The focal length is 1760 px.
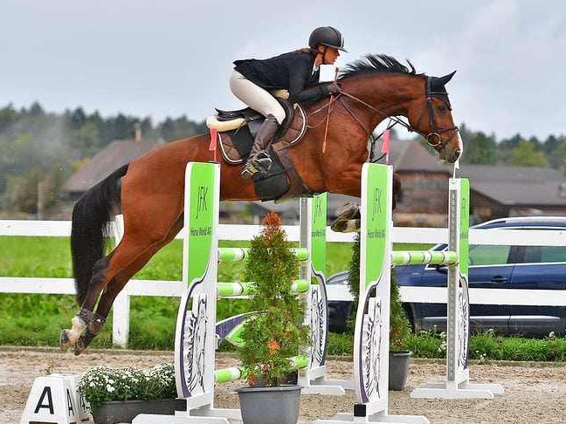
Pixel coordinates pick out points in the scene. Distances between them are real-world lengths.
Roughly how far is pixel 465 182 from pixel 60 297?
347 inches

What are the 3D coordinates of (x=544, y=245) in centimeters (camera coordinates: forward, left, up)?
(1446, -215, -28)

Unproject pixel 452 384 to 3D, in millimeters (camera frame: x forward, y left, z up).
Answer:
(11395, -1101, -1118)

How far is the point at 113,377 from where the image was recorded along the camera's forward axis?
9543mm

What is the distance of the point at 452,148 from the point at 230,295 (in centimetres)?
228

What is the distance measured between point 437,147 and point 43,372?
12.6ft

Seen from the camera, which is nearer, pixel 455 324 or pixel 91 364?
pixel 455 324

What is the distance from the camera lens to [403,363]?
11996 mm

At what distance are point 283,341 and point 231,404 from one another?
217cm

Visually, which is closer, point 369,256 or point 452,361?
point 369,256

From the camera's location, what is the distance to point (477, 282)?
15480mm

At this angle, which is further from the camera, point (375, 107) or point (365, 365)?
point (375, 107)

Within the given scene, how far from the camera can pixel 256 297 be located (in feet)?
29.3

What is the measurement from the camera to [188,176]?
901 cm

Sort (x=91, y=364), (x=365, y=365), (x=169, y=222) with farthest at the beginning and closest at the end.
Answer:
(x=91, y=364) → (x=169, y=222) → (x=365, y=365)

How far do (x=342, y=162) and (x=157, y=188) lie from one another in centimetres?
118

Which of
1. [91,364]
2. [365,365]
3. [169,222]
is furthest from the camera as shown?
[91,364]

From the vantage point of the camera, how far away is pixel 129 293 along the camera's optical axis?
15.6 metres

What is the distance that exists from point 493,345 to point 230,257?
531cm

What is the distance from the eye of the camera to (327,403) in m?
11.0

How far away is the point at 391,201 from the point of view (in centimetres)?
933

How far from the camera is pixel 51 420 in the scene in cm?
916

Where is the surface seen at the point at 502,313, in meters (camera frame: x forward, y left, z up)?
(15.46, -1.93, -0.90)
